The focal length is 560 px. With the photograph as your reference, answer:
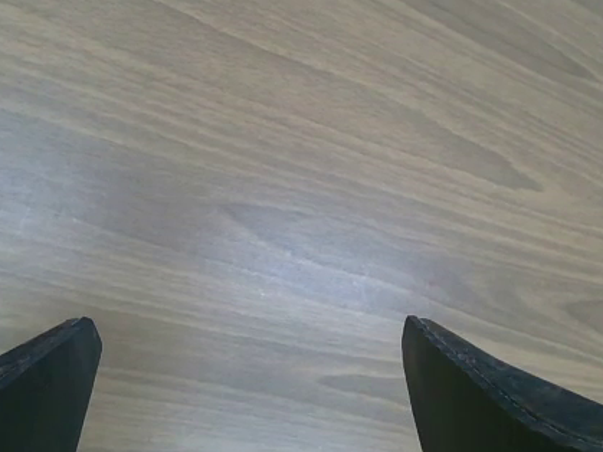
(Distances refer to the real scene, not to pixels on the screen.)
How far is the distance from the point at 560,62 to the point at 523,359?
0.178m

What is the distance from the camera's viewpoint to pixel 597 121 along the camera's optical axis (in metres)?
0.360

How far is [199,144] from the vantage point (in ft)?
0.832

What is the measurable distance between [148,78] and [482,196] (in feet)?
0.614

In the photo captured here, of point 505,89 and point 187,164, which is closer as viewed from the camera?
point 187,164

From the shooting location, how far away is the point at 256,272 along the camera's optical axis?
0.259 m

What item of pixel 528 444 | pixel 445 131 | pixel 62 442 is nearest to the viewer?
pixel 528 444

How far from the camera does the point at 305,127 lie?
0.277m

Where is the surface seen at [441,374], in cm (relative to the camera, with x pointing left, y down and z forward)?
(-3.0, 3.2, 12.1)

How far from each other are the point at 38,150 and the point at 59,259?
0.045 metres

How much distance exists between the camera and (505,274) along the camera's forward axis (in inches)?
12.61

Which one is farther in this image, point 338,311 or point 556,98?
point 556,98

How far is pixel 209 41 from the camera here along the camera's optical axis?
0.854 ft

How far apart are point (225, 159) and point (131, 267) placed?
65 mm

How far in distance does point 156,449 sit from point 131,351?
4.4 centimetres

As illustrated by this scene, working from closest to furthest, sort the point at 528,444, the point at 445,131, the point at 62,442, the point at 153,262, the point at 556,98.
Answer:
the point at 528,444, the point at 62,442, the point at 153,262, the point at 445,131, the point at 556,98

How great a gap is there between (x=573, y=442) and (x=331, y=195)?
0.701 ft

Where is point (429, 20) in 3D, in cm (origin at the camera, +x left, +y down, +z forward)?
(-6.8, -10.9, 31.3)

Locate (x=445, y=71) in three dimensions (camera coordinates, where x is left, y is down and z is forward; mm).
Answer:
(-77, -83, 315)

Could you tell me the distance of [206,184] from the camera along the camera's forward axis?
0.831 feet

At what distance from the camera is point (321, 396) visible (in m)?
0.267

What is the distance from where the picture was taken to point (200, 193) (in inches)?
9.91

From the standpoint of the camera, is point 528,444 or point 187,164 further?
point 187,164
